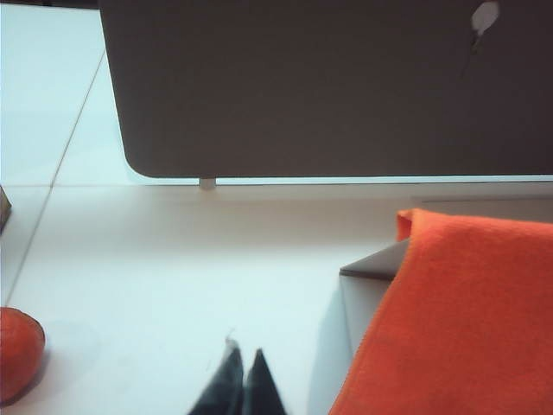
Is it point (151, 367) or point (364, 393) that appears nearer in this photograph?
point (364, 393)

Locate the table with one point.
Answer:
[173,285]

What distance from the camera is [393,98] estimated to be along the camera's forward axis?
1.635ft

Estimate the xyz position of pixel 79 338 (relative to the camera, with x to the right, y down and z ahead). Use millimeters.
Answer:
(-193, 123, 372)

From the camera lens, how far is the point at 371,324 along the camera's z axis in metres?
0.25

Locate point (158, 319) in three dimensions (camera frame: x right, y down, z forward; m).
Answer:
(-0.126, 0.112, 0.397)

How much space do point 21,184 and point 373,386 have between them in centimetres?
49.8

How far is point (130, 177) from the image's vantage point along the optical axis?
55.1 cm

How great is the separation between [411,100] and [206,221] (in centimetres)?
30.7

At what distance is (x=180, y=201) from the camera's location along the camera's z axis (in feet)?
1.74

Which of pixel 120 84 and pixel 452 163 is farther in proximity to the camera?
pixel 452 163

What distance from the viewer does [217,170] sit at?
53.2cm

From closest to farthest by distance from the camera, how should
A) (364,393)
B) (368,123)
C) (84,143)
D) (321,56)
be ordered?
(364,393) < (321,56) < (368,123) < (84,143)

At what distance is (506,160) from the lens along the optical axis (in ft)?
2.01

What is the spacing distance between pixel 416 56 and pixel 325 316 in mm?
319

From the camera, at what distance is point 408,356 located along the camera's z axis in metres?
0.25

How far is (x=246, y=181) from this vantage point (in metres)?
0.58

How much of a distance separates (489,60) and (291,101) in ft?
0.81
